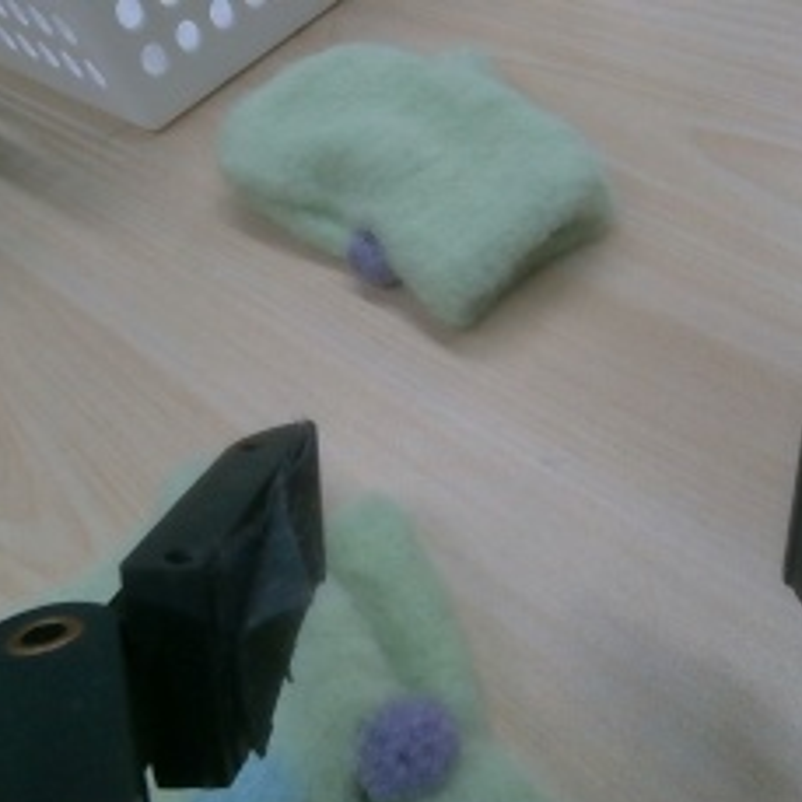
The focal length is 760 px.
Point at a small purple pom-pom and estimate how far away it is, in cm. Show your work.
Location: (408, 747)
Edge pixels: (358, 751), (457, 751)
Span in pixels = 457 − 358 = 99 px
True span ≈ 1.7 cm
Distance from the camera = focal length × true span ÷ span in pixels = 760 × 1.7 ÷ 99 = 13.1 cm
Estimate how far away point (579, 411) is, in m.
0.172
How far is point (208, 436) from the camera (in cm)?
18.4
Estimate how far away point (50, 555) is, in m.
0.171
